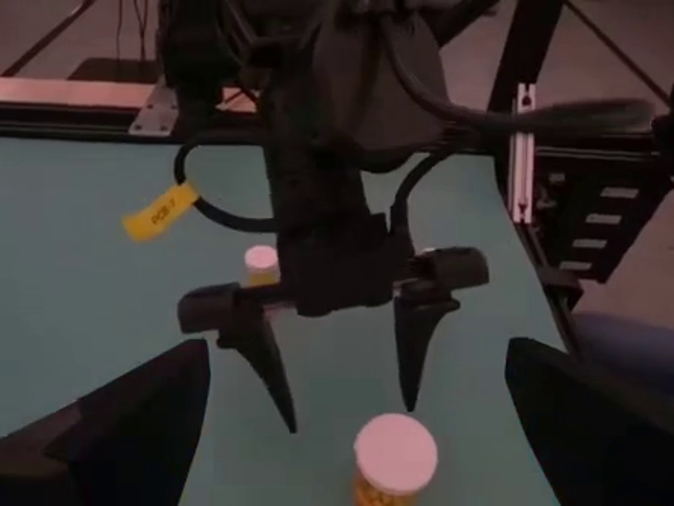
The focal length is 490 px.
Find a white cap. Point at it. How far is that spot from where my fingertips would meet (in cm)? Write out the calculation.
Where the fingertips would meet: pixel (360, 363), depth: about 11.0 cm
White cap: pixel (396, 452), depth: about 27.0 cm
Forward = object depth - fingertip depth = 27.0 - 11.0 = 16.0 cm
Right of the fingertips: about 3.5 cm
Down from the fingertips: about 7.7 cm
Distance = sqrt(forward^2 + right^2 + down^2) = sqrt(16.0^2 + 3.5^2 + 7.7^2) = 18.1 cm
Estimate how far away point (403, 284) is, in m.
0.29
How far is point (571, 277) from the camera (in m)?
0.46
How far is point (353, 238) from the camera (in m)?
0.25
